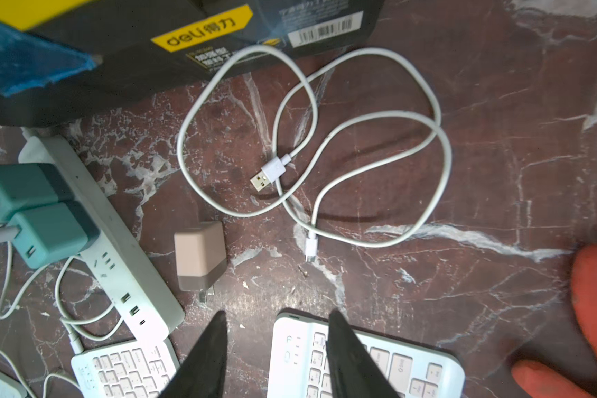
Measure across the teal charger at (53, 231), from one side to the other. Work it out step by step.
Real size ~ 4.4 cm
Edge pixels: (44, 206), (63, 258)
Apparent size = sqrt((63 - 44)**2 + (258 - 206)**2) = 55 px
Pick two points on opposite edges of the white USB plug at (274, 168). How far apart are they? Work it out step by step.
Real size ~ 3.8 cm
Edge pixels: (253, 186), (289, 156)
Apparent size = sqrt((289 - 253)**2 + (186 - 156)**2) = 47 px
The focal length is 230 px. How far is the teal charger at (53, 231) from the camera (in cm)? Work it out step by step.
Depth = focal length * real size / apparent size = 230 * 4.4 / 55 = 18.4 cm
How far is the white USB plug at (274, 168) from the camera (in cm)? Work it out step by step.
Depth = focal length * real size / apparent size = 230 * 3.8 / 47 = 18.6 cm
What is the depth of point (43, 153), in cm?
22.5
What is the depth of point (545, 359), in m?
0.168
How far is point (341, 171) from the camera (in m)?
0.185
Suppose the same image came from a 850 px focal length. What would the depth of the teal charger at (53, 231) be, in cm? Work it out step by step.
Depth = focal length * real size / apparent size = 850 * 4.4 / 55 = 68.0 cm
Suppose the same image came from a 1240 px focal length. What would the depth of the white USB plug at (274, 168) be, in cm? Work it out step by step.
Depth = focal length * real size / apparent size = 1240 * 3.8 / 47 = 100.3 cm
